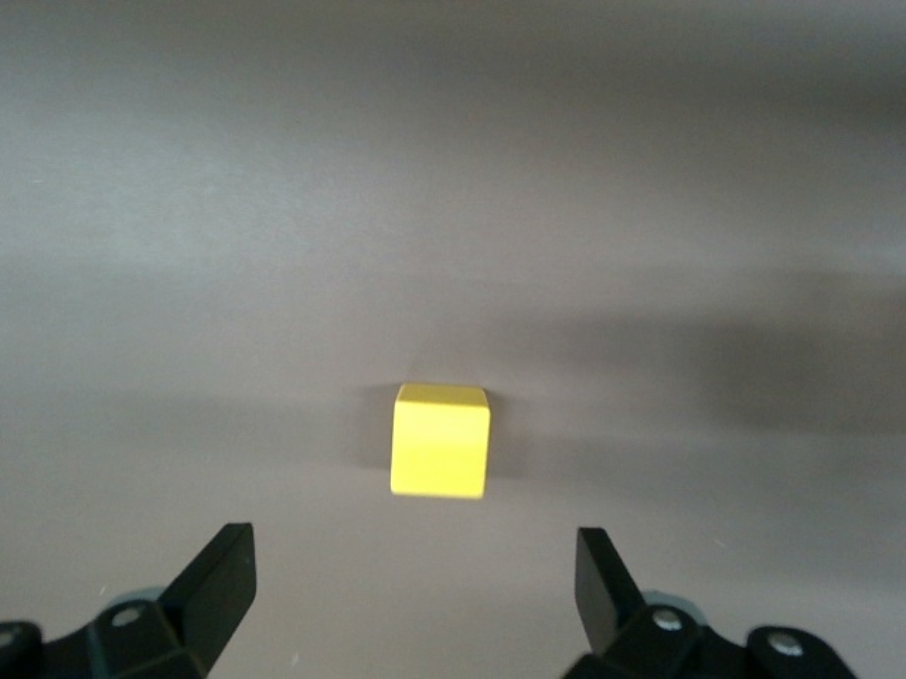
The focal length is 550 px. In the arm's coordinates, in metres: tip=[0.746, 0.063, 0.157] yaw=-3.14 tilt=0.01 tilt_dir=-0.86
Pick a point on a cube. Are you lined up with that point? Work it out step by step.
Cube: pixel (440, 440)
Where the gripper would land: (434, 434)
Gap right in the picture ≈ 0.003 m
Gap up in the picture ≈ -0.003 m
Picture right, in the arm's axes = (cos(yaw), sin(yaw)) = (cos(-3.14), sin(-3.14)) = (-1.000, -0.002)
Picture up, in the arm's axes = (-sin(yaw), cos(yaw)) = (0.002, -1.000)
Move = gap right × picture right + gap up × picture up = 0.003 × (-1.000, -0.002) + (-0.003) × (0.002, -1.000) = (-0.003, 0.003) m
Goal = tip + move = (0.746, 0.063) + (-0.003, 0.003) = (0.743, 0.066) m
Length of the move = √((-0.003)² + 0.003²) = 0.004 m
Lined up (within 0.02 m)? 0.004 < 0.02, so yes
